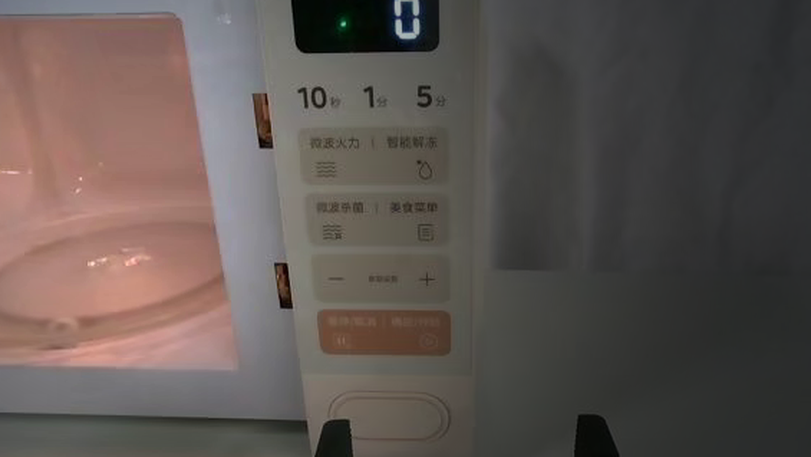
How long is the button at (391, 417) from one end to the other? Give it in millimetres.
57 mm
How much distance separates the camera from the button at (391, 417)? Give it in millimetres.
268 mm
